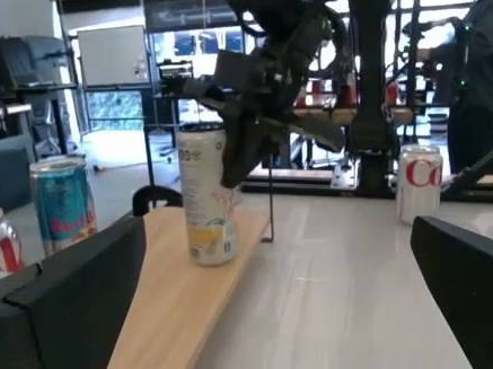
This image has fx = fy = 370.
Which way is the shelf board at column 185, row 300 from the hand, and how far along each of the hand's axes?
left by 7.0 cm, then down by 19.2 cm, then forward by 20.0 cm
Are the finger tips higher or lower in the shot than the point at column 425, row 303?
higher
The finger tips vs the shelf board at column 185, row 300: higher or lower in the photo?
higher
